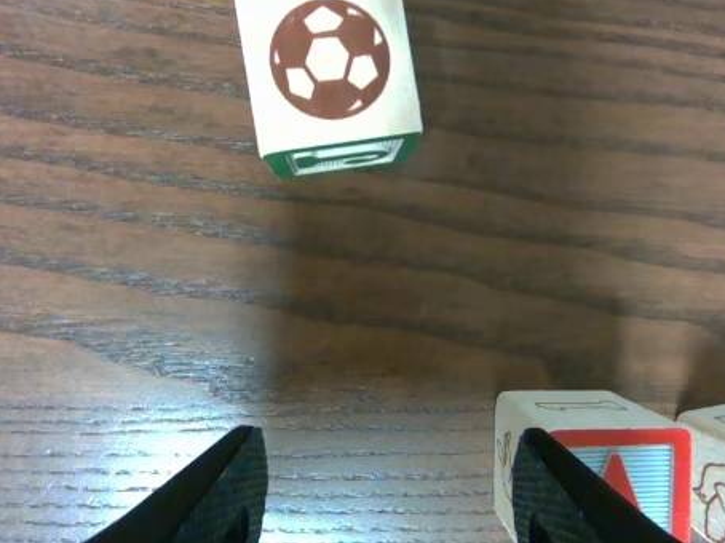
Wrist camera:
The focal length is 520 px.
The butterfly block seen at 628,443 lies at roughly 0.097 m from the camera.
Taken left-right from the claw, the butterfly block seen at 628,443 is located 0.047 m to the right.
